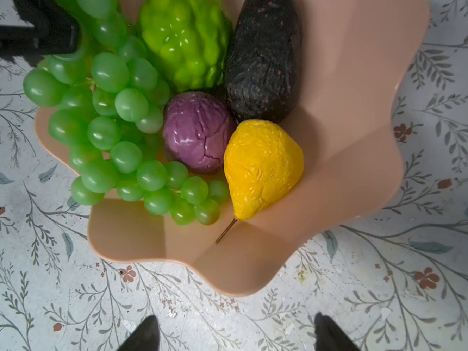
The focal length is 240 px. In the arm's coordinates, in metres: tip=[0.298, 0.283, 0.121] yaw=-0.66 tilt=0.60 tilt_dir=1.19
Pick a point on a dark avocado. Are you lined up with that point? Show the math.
Dark avocado: pixel (263, 63)
Going straight down, the gripper lands at: (249, 298)
Offset right in the picture ≈ 0.010 m
Offset up in the picture ≈ 0.132 m
Picture right, in the arm's axes = (cos(yaw), sin(yaw)) = (cos(-0.66), sin(-0.66)) = (0.790, -0.613)
Picture up, in the arm's axes = (-sin(yaw), cos(yaw)) = (0.613, 0.790)
Move = offset right × picture right + offset up × picture up = 0.010 × (0.790, -0.613) + 0.132 × (0.613, 0.790) = (0.089, 0.098) m
Goal = tip + move = (0.298, 0.283) + (0.089, 0.098) = (0.387, 0.381) m
Length of the move = √(0.089² + 0.098²) = 0.132 m
Lined up (within 0.02 m)? 0.132 ≥ 0.02, so no
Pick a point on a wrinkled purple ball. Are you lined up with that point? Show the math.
Wrinkled purple ball: pixel (198, 118)
Going straight down, the gripper lands at: (249, 298)
Offset right in the picture ≈ -0.034 m
Offset up in the picture ≈ 0.103 m
Picture right, in the arm's axes = (cos(yaw), sin(yaw)) = (cos(-0.66), sin(-0.66)) = (0.790, -0.613)
Picture up, in the arm's axes = (-sin(yaw), cos(yaw)) = (0.613, 0.790)
Move = offset right × picture right + offset up × picture up = -0.034 × (0.790, -0.613) + 0.103 × (0.613, 0.790) = (0.036, 0.102) m
Goal = tip + move = (0.298, 0.283) + (0.036, 0.102) = (0.334, 0.385) m
Length of the move = √(0.036² + 0.102²) = 0.108 m
Lined up (within 0.02 m)? 0.108 ≥ 0.02, so no
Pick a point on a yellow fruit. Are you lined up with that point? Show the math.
Yellow fruit: pixel (263, 156)
Going straight down, the gripper lands at: (249, 298)
Offset right in the picture ≈ 0.010 m
Offset up in the picture ≈ 0.076 m
Picture right, in the arm's axes = (cos(yaw), sin(yaw)) = (cos(-0.66), sin(-0.66)) = (0.790, -0.613)
Picture up, in the arm's axes = (-sin(yaw), cos(yaw)) = (0.613, 0.790)
Move = offset right × picture right + offset up × picture up = 0.010 × (0.790, -0.613) + 0.076 × (0.613, 0.790) = (0.054, 0.054) m
Goal = tip + move = (0.298, 0.283) + (0.054, 0.054) = (0.352, 0.337) m
Length of the move = √(0.054² + 0.054²) = 0.076 m
Lined up (within 0.02 m)? 0.076 ≥ 0.02, so no
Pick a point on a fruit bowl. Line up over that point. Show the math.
Fruit bowl: pixel (364, 28)
Going straight down, the gripper lands at: (249, 298)
Offset right in the picture ≈ 0.074 m
Offset up in the picture ≈ 0.155 m
Picture right, in the arm's axes = (cos(yaw), sin(yaw)) = (cos(-0.66), sin(-0.66)) = (0.790, -0.613)
Picture up, in the arm's axes = (-sin(yaw), cos(yaw)) = (0.613, 0.790)
Move = offset right × picture right + offset up × picture up = 0.074 × (0.790, -0.613) + 0.155 × (0.613, 0.790) = (0.153, 0.077) m
Goal = tip + move = (0.298, 0.283) + (0.153, 0.077) = (0.451, 0.360) m
Length of the move = √(0.153² + 0.077²) = 0.171 m
Lined up already (within 0.02 m)? 0.171 ≥ 0.02, so no
